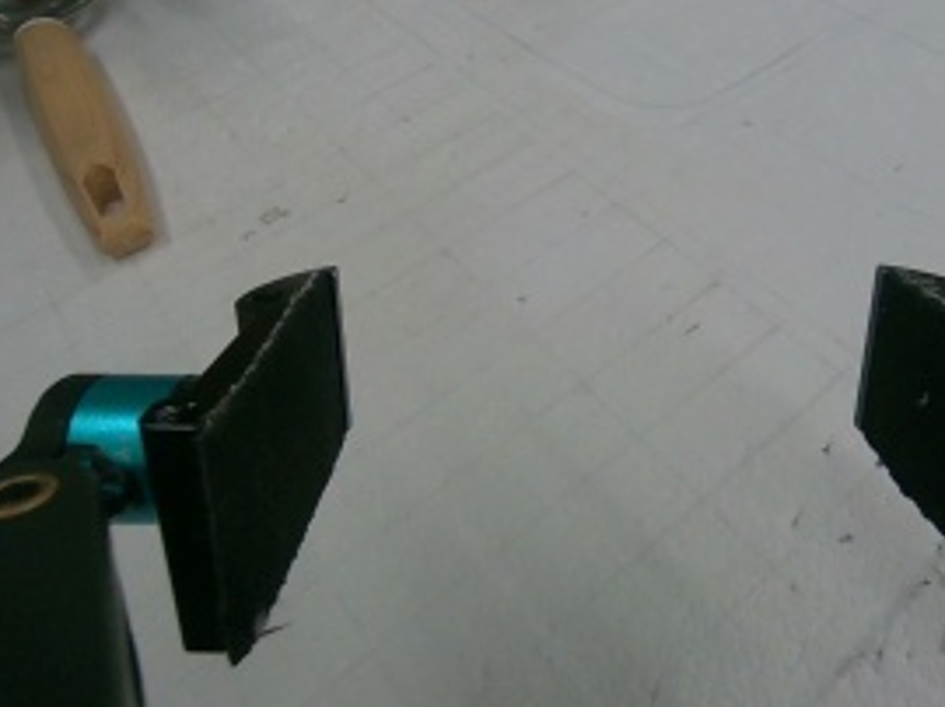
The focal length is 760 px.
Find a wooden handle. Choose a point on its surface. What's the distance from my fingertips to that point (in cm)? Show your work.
Where the fingertips would meet: pixel (584, 330), depth: about 11.2 cm
Wooden handle: pixel (89, 138), depth: about 23.5 cm
Ahead = object depth - fingertip depth = 23.5 - 11.2 = 12.3 cm
Right of the fingertips: about -14.4 cm
Down from the fingertips: about -5.2 cm
Straight-line distance = sqrt(ahead^2 + right^2 + down^2) = sqrt(12.3^2 + (-14.4)^2 + (-5.2)^2) = 19.6 cm
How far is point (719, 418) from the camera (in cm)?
17.5
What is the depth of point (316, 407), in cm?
9.2
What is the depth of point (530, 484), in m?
0.168
